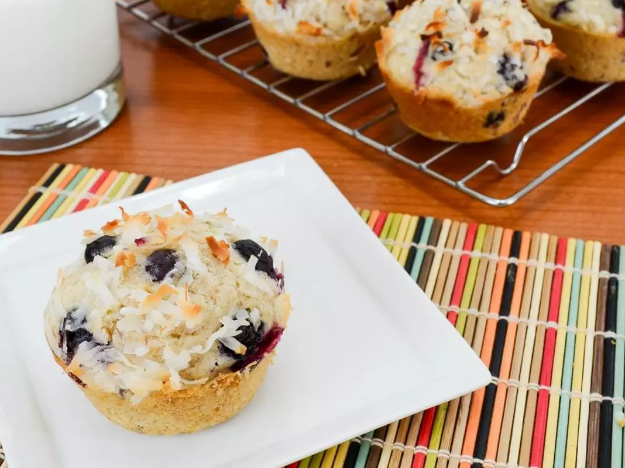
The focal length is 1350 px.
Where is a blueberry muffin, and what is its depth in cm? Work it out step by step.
Location: (167, 319)
Edge pixels: (55, 359), (282, 280)
Apparent size = sqrt((282 - 55)^2 + (359 - 280)^2) = 240 px
Actual size ≈ 7.1 cm
Depth = focal length * actual size / apparent size = 1350 * 7.1 / 240 = 39.9 cm
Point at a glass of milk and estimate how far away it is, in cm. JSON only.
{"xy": [14, 10], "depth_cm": 49.5}
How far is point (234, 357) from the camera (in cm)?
40.0
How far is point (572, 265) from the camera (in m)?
0.480
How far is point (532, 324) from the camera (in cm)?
45.8
